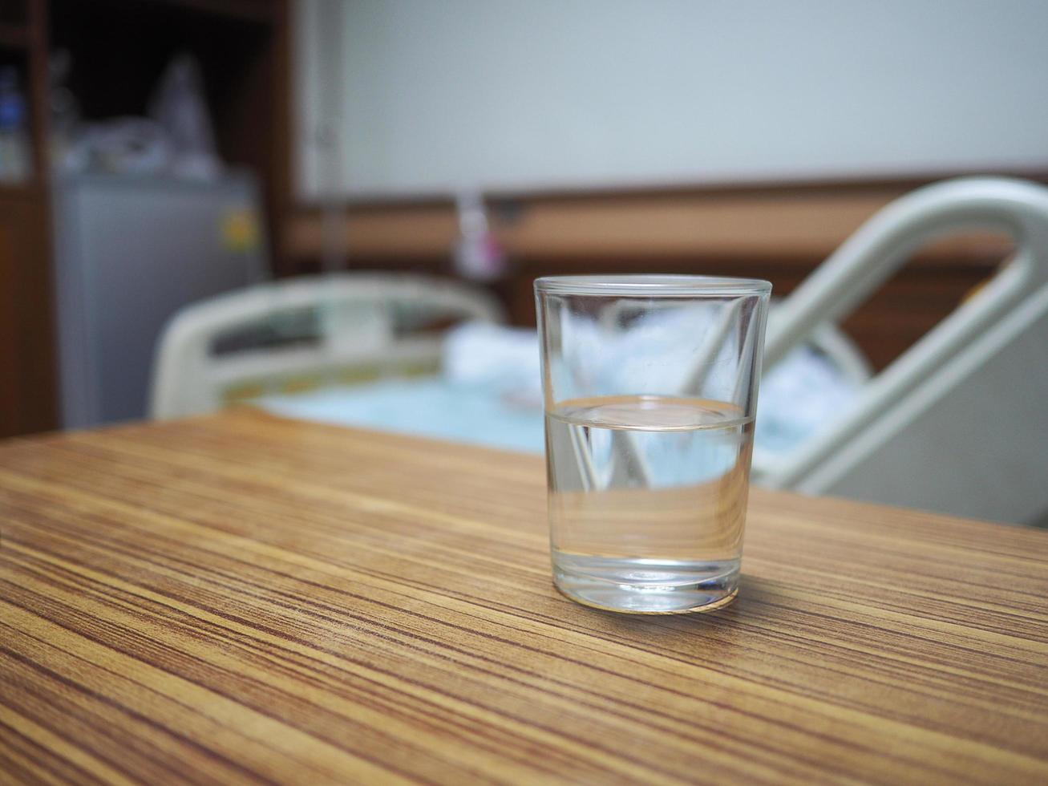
Tell me the distance from the camera to the glass rim at (649, 284). I need it in millimeters. 456 millimetres
How far from the camera would you say the glass of water at (648, 436) is (millimeters)? 465 millimetres
I need to know if the glass base at (645, 583) is closer than 1000 millimetres to the camera. yep
Depth estimate for point (754, 296), please. I need it in millimeters. 461 millimetres
I'd like the distance from the camera to point (653, 356). I need it in millimeters. 483 millimetres
